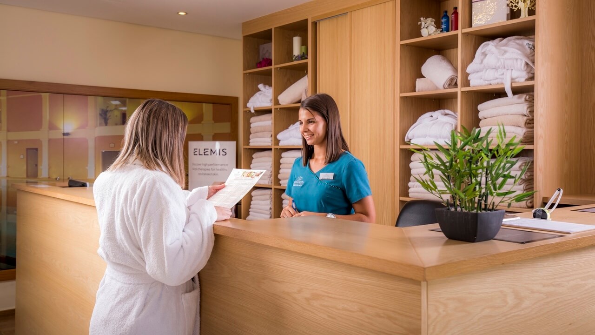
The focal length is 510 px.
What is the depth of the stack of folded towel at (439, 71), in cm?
373.8
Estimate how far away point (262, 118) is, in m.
5.359
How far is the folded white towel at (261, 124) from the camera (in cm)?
535.4
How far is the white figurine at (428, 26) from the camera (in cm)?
379.7
